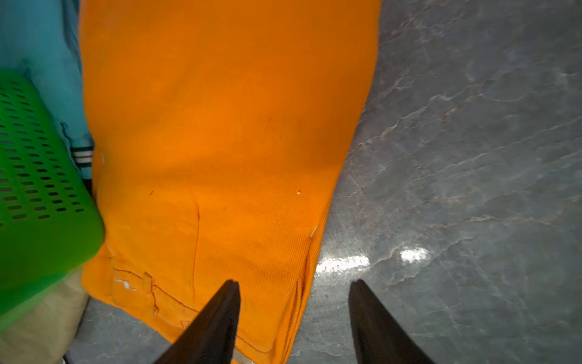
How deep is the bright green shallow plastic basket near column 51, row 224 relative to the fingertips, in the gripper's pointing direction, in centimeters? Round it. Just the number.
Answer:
7
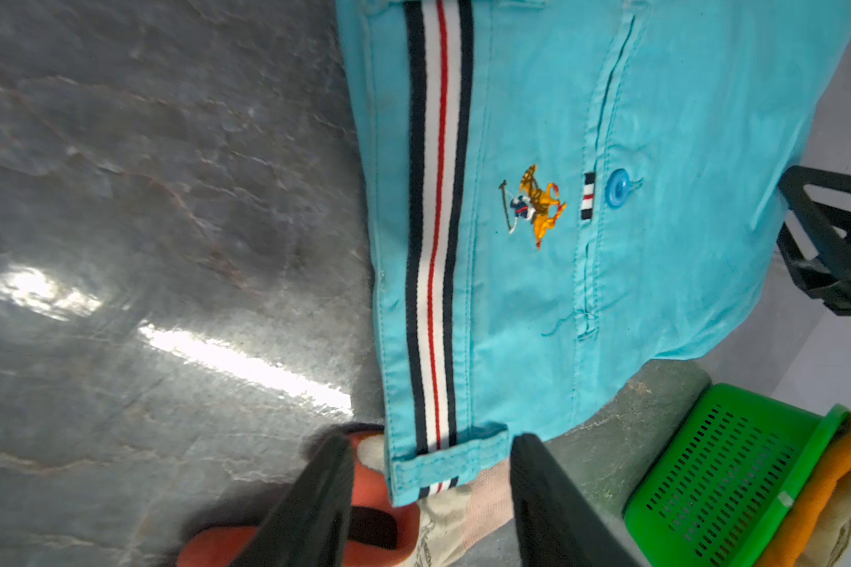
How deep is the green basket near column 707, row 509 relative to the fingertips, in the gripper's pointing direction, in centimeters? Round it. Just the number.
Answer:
13
